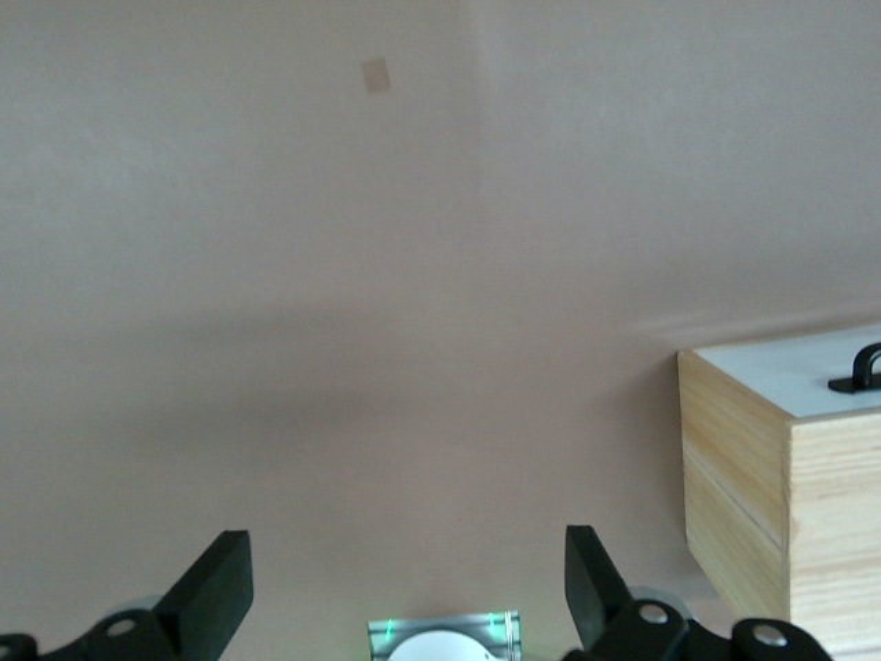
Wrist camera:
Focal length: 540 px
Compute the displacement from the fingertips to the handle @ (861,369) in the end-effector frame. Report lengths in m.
right 0.343 meters, up 0.013 meters, forward 0.262 meters
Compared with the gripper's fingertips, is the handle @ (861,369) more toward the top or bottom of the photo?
top
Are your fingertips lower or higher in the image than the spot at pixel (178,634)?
higher
